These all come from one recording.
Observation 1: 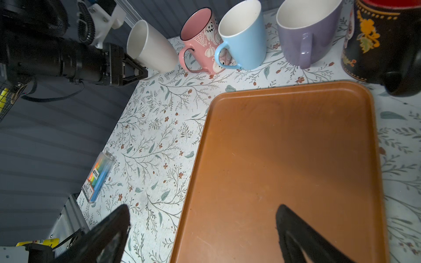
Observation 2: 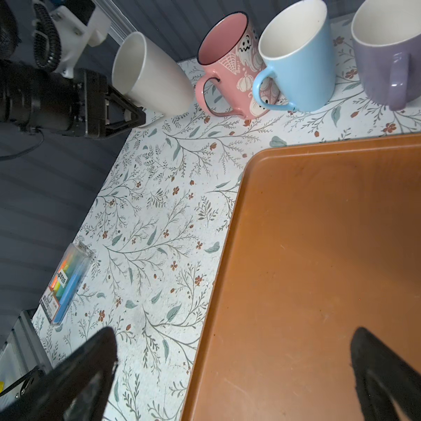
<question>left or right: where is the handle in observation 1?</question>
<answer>right</answer>
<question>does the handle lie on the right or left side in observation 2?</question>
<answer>right</answer>
